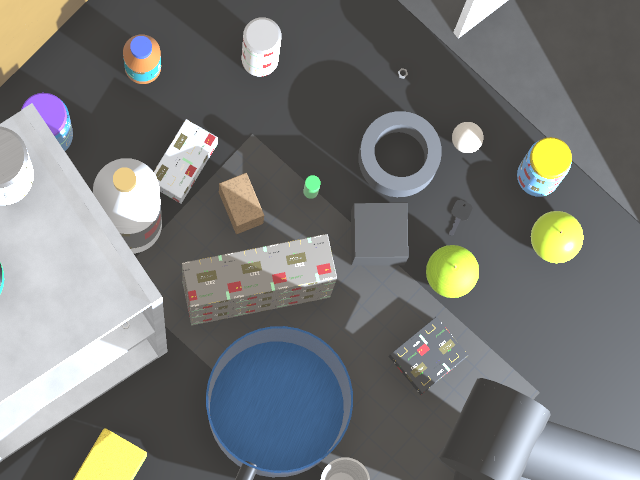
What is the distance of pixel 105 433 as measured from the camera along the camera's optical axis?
327.1 cm

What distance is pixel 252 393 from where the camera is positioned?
3.31 m

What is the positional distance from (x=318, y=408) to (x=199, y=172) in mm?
376

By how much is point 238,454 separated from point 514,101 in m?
1.20

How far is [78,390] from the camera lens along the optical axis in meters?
3.29

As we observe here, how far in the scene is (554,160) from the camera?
3263mm

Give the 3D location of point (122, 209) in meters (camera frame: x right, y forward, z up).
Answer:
(-0.258, 3.090, 0.040)

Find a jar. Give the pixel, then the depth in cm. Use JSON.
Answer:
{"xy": [544, 166], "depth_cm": 326.0}

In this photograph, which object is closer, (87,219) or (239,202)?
(87,219)

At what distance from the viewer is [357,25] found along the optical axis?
3418 millimetres

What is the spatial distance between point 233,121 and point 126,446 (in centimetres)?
49.1

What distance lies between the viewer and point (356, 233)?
3.29 meters

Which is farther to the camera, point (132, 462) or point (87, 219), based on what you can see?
point (132, 462)

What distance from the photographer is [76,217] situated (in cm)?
283.2

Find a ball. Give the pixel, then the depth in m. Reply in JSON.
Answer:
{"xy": [467, 137], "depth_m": 3.351}

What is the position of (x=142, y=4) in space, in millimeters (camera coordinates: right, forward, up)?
(-256, 3407, 340)

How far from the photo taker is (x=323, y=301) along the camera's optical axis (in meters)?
3.34

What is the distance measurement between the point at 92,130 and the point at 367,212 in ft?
1.36
